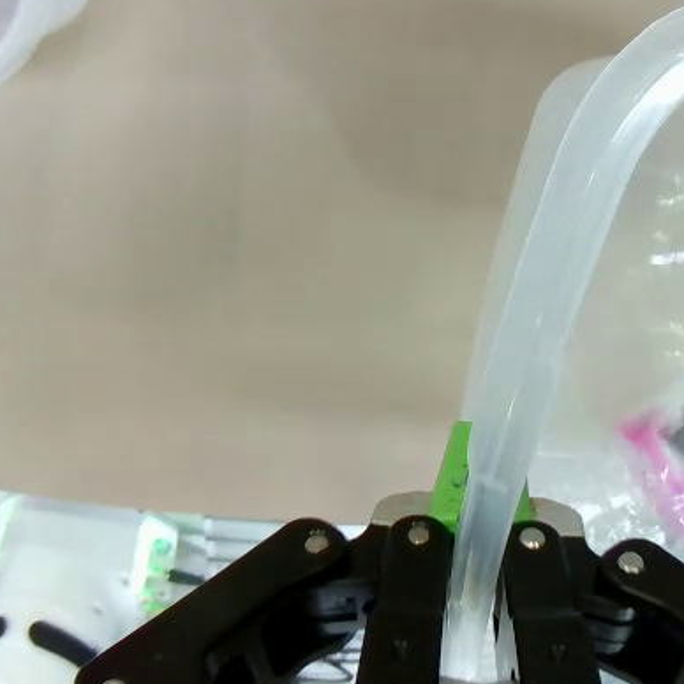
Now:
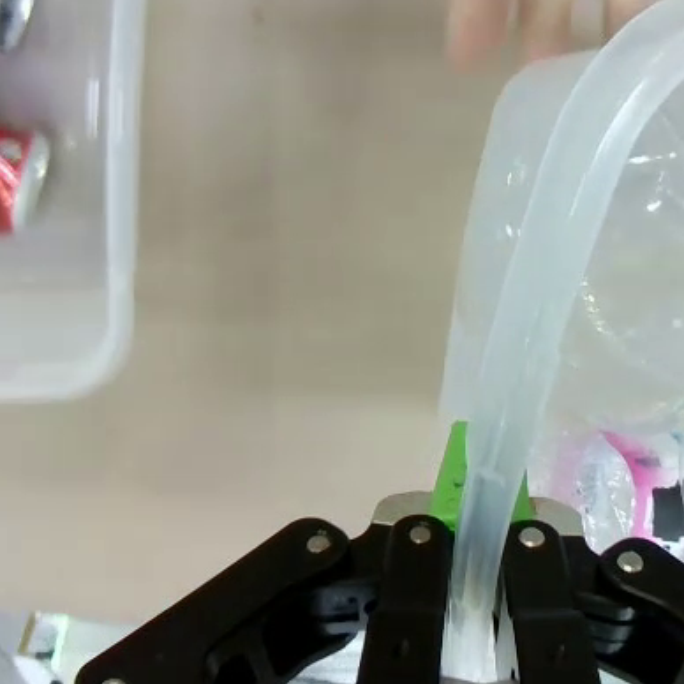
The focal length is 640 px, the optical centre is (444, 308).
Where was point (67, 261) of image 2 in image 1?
[10, 8]
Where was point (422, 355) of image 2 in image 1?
[438, 130]
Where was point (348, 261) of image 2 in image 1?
out of view
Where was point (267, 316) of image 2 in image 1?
[242, 67]
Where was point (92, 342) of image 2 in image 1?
[27, 108]
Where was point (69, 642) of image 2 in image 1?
[12, 533]
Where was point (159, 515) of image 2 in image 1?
[96, 347]
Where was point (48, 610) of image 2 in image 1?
out of view
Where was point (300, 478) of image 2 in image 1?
[273, 297]
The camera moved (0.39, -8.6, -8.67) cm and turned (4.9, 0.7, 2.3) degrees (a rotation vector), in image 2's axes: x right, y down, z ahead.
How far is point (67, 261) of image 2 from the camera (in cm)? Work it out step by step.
In image 1: (10, 8)
Lens distortion: too large to triangulate
Depth: about 32.1 cm
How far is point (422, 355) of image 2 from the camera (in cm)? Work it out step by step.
In image 1: (438, 130)
Lens distortion: small
With the camera's turn undone = (438, 130) rotated by (-4.9, -0.7, -2.3) degrees = (424, 188)
Parallax in y = 188 - 355 = -167 px
Pixels from centre = 188 - 308 = -120 px
Depth = (focal length * move down - pixels from centre * move ahead) / parallax = (640 * (-8.6) - (-120) * (-8.67)) / (-167) = (-5504 - 1040.4) / (-167) = -6544.4 / (-167) = 39.2 cm
